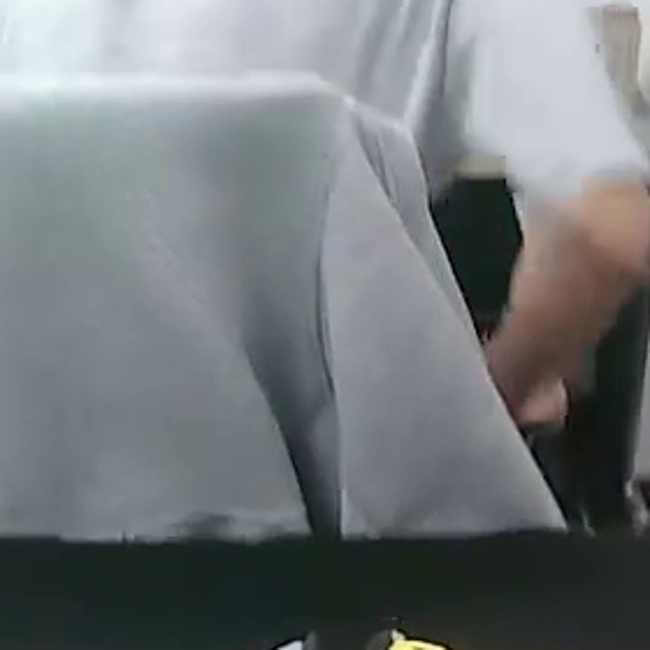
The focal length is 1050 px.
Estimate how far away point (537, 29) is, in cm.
76.9
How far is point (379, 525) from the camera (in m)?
0.582
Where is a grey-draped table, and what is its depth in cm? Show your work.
Position in the image: (3, 307)
Edges: (106, 80), (106, 539)
Size in the image = 539 - 80 = 459 px
Real size ~ 23.1 cm
Depth = focal length * real size / size in the image = 1050 * 23.1 / 459 = 52.8 cm
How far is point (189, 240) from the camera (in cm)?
49.9
